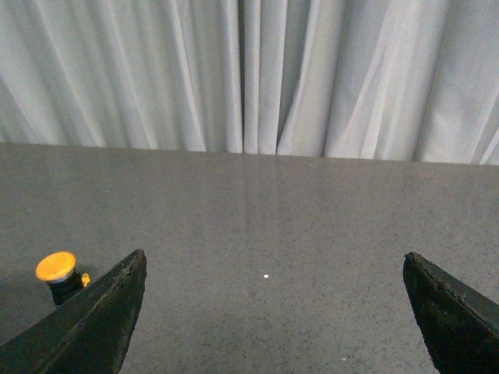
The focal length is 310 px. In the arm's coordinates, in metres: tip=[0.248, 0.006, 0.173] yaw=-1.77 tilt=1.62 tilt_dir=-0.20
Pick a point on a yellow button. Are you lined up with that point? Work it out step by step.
Yellow button: pixel (56, 265)
Where the gripper would land if lowered vertically: below the image
Error right in the image ~ -0.219 m
Error up in the image ~ 0.174 m
Image right, in the arm's axes = (cos(yaw), sin(yaw)) = (cos(-1.77), sin(-1.77)) = (-0.198, -0.980)
Image up, in the arm's axes = (-sin(yaw), cos(yaw)) = (0.980, -0.198)
Move = error right * image right + error up * image up = -0.219 * (-0.198, -0.980) + 0.174 * (0.980, -0.198) = (0.214, 0.180) m
Target = tip + move = (0.248, 0.006) + (0.214, 0.180) = (0.462, 0.186) m
Distance to move = sqrt(0.214**2 + 0.180**2) = 0.280 m
Lined up (within 0.02 m)? 0.280 >= 0.02, so no
